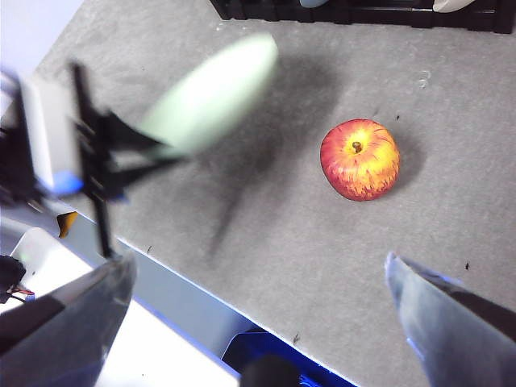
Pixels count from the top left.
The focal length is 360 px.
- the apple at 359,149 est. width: 2.6 in
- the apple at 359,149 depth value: 12.8 in
